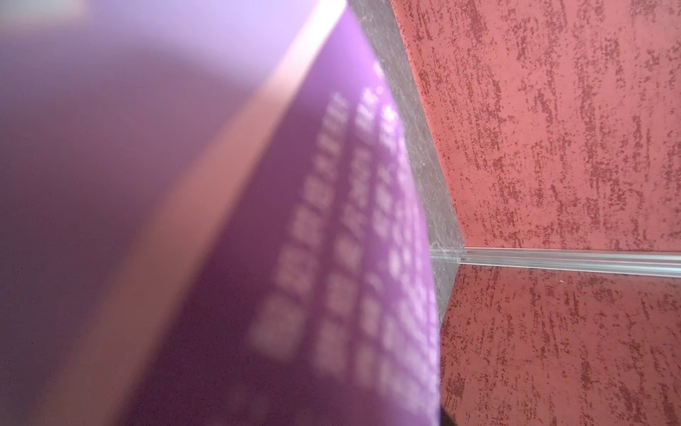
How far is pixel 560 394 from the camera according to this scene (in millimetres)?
398

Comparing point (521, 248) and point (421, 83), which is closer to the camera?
point (421, 83)

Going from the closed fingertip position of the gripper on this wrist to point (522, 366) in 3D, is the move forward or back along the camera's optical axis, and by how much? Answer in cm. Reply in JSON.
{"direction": "forward", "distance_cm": 35.4}

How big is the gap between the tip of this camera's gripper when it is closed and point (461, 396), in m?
0.517

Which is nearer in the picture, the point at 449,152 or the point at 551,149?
the point at 551,149

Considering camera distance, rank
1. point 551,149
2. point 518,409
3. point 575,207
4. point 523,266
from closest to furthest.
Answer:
1. point 518,409
2. point 551,149
3. point 575,207
4. point 523,266

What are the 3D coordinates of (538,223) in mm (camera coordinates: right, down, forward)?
(479, 32, 565)

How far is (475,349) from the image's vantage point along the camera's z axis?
50.9 cm

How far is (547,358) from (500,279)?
0.192 meters

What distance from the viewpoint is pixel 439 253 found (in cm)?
53.7

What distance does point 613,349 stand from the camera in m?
0.414

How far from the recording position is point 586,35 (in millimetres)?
376

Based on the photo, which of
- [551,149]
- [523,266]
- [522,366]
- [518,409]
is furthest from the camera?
[523,266]

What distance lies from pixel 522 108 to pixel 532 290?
38.1cm

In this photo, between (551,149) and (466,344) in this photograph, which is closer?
(551,149)

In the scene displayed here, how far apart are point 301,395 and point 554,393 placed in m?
0.567

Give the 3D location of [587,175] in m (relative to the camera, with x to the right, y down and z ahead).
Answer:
(0.495, -0.061, 0.468)

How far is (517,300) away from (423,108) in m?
0.465

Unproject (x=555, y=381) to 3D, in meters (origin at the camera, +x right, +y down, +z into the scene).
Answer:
(0.381, 0.279, 0.414)

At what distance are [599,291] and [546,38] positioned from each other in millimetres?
476

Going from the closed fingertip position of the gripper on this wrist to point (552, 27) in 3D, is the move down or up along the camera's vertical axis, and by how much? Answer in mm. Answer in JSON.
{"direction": "up", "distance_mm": 328}

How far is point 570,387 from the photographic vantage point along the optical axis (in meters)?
0.401

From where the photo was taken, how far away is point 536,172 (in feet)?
1.681

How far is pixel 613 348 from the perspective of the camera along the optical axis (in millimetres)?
414

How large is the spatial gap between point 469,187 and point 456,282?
0.812 feet

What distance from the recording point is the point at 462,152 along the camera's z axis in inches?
22.55

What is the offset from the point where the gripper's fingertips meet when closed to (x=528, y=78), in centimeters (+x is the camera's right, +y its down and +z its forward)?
(35.5, -27.4, 34.5)
